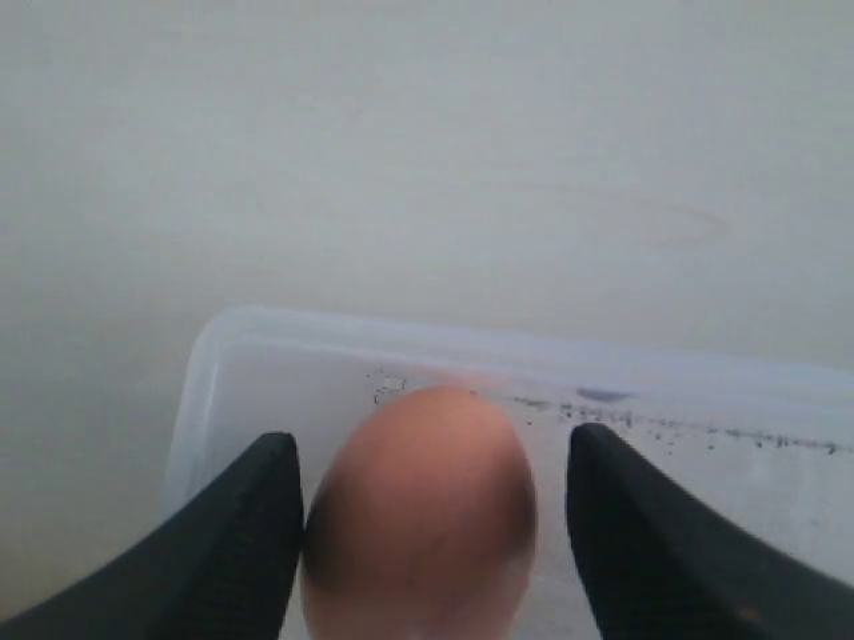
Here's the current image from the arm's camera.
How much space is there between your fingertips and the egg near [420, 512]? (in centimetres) 1.8
